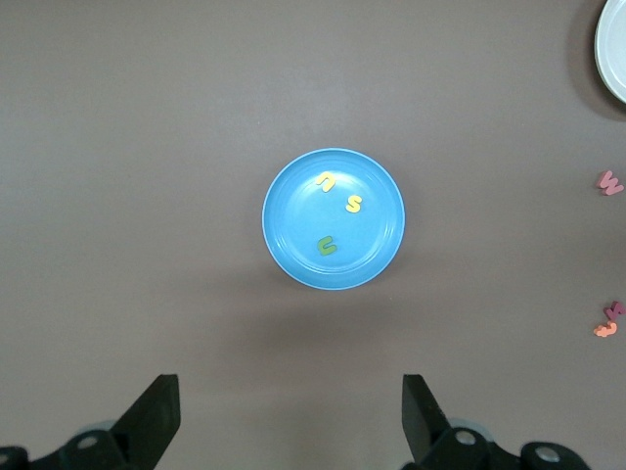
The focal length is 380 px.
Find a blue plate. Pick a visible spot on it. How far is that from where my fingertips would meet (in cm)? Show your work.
Where the fingertips would meet: at (292, 382), depth ~ 16.4 cm
Blue plate: at (334, 208), depth ~ 54.1 cm
Forward = object depth - fingertip depth = 54.1 - 16.4 = 37.7 cm
Right of the fingertips ~ 3.6 cm
Down from the fingertips ~ -10.7 cm
Total distance = sqrt(forward**2 + right**2 + down**2) = sqrt(37.7**2 + 3.6**2 + (-10.7)**2) = 39.4 cm
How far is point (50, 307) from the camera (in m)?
0.57
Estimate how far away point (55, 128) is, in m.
0.53
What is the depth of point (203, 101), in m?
0.52
